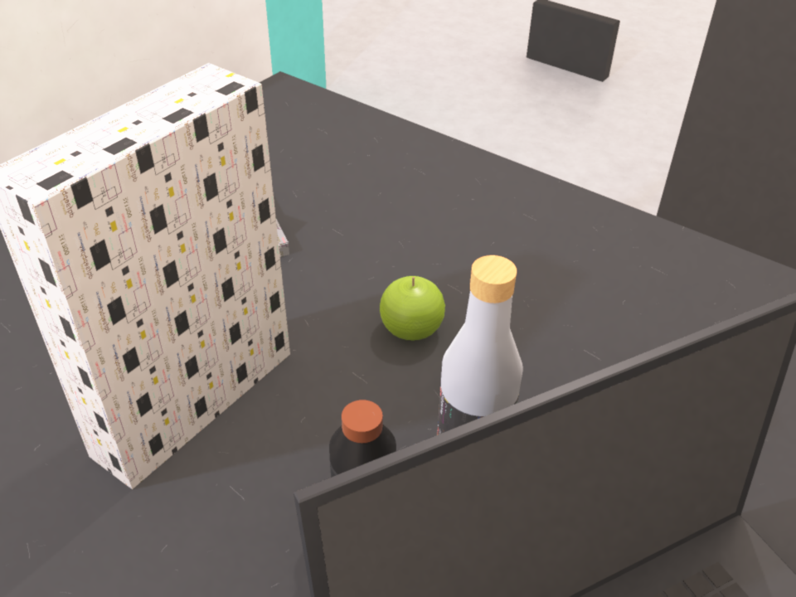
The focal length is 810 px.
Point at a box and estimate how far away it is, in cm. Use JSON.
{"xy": [152, 264], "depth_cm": 59.3}
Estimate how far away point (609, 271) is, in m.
0.907
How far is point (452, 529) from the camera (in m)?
0.482
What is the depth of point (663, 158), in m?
2.832
